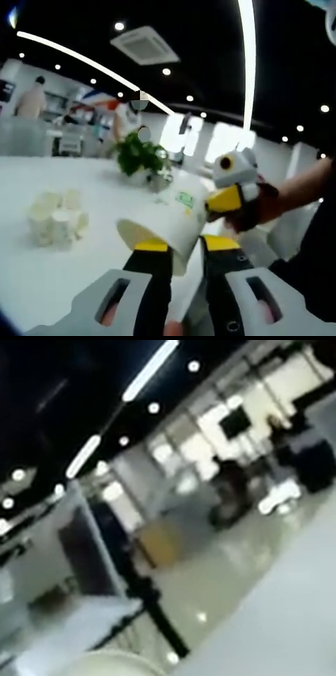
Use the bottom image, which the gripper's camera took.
For this photo, is the surface at x=230, y=537 or the surface at x=282, y=664 closer to the camera? the surface at x=282, y=664
How long would a straight line from the surface at x=248, y=385 to the surface at x=282, y=664 be? approximately 5.72 m
distance from camera to the surface at x=329, y=474? approximately 4.40 m
How much is the distance from the surface at x=171, y=405 to the surface at x=149, y=393? approximately 0.43 m
i need the depth for the surface at x=132, y=447 approximately 5.99 m
What is the distance between the camera and the surface at x=248, y=385? approximately 5.64 m
is the surface at x=171, y=405 further away than 3.8 m from cam
Yes or no? yes
what depth is the surface at x=149, y=393 at approximately 6.00 m
